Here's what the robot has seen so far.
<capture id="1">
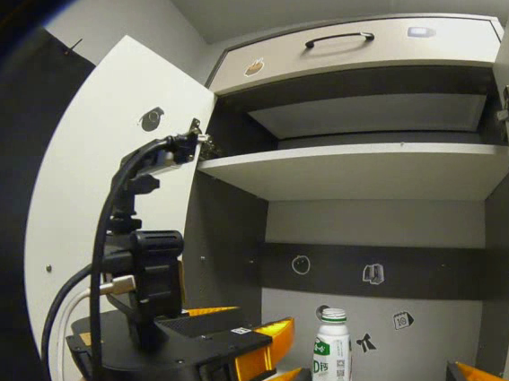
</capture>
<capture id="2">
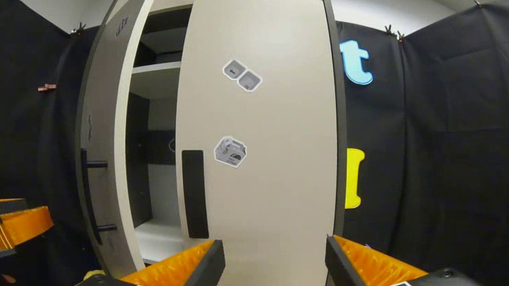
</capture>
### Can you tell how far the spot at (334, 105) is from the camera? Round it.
Its depth is about 32 centimetres.

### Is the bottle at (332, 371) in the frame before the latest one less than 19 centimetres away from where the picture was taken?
no

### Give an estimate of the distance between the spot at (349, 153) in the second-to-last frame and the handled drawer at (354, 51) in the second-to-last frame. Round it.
20 centimetres

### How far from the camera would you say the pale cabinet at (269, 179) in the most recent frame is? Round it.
Close to 32 centimetres.

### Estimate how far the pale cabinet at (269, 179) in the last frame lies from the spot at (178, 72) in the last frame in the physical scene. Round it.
It comes to 31 centimetres.

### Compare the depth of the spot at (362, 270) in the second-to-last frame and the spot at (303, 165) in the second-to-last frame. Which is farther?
The more distant is the spot at (362, 270) in the second-to-last frame.

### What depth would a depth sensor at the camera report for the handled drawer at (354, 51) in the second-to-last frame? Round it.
39 centimetres.

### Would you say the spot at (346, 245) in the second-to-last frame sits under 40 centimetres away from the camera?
no

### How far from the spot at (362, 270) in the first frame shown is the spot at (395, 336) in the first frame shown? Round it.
Estimated: 17 centimetres.

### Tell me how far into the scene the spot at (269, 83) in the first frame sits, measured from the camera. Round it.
Roughly 47 centimetres.

